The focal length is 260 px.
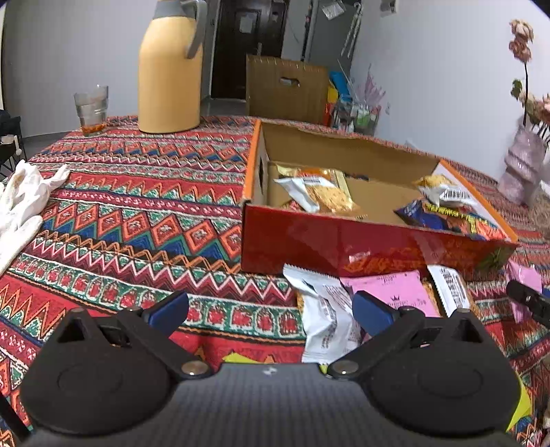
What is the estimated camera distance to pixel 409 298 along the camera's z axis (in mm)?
169

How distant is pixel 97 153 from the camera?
37.4cm

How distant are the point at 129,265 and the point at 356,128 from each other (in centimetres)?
209.2

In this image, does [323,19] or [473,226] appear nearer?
[473,226]

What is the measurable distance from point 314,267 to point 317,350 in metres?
0.081

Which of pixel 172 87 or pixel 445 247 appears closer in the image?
pixel 445 247

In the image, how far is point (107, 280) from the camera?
0.598ft

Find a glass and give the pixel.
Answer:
(91, 108)

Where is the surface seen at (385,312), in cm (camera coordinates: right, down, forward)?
(5.1, 3.7, 10.3)

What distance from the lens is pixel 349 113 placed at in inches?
73.41

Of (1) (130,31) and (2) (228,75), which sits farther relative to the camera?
(2) (228,75)

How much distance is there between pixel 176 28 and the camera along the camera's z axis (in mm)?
345

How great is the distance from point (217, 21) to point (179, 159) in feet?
15.400

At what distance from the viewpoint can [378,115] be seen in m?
1.821

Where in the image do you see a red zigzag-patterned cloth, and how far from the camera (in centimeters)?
[138,213], 25.8 centimeters

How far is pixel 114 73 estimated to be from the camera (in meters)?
1.993

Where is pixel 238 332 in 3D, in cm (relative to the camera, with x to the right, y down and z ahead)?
(-2.3, 7.3, 17.2)

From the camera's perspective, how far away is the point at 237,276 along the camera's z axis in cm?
21.3

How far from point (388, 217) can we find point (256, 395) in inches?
12.70
